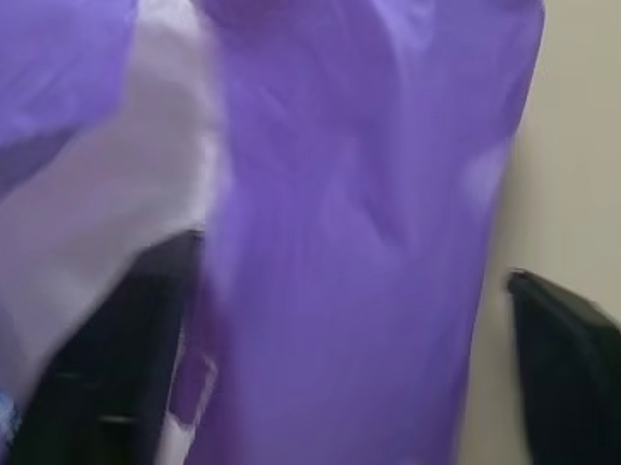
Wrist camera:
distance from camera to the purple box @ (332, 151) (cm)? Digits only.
11.1
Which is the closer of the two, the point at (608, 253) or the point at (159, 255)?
point at (159, 255)
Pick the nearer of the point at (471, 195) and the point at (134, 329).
point at (134, 329)
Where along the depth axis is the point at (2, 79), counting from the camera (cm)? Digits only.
11.3
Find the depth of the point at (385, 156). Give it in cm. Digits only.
10.7
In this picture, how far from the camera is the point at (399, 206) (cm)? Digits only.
10.7
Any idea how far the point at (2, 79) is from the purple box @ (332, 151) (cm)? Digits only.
5.7
